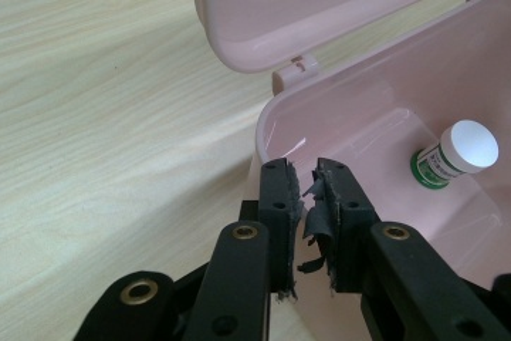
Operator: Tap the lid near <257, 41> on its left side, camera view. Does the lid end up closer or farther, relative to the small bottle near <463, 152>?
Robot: closer
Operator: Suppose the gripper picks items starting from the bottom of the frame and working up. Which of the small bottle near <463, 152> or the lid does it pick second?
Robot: the lid
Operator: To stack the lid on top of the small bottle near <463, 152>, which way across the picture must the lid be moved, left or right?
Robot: right
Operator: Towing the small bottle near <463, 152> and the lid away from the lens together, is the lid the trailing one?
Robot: yes
